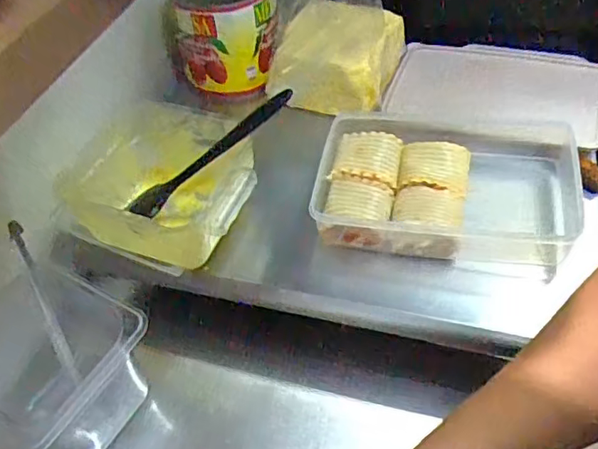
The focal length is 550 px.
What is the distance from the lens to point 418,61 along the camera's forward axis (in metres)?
0.812

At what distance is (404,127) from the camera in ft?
2.307

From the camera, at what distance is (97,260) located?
0.671 m

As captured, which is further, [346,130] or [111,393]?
[346,130]

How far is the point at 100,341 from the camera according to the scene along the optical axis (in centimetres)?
62.1

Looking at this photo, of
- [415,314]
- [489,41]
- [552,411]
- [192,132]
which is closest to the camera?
[552,411]

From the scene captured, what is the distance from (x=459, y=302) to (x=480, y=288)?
0.099 feet

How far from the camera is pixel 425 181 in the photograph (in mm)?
654

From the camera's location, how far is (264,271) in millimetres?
639

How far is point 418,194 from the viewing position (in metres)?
0.653

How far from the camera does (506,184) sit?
0.683 metres

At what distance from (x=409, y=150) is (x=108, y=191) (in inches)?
14.60

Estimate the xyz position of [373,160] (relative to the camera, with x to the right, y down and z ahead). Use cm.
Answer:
(9.1, -7.9, 68.1)

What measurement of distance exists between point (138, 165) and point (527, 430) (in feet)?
1.663

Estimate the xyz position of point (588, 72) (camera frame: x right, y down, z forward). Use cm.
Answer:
(41.2, -21.6, 78.9)

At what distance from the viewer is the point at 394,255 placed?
2.094 feet

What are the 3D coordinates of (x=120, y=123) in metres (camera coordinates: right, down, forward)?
(-0.210, -0.118, 0.652)

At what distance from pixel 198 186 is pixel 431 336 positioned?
0.333 meters

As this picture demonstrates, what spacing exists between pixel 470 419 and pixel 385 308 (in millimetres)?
205

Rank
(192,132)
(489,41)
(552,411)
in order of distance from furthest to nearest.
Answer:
(489,41) → (192,132) → (552,411)

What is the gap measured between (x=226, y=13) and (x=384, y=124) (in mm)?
251

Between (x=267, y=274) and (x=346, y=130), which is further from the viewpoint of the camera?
(x=346, y=130)
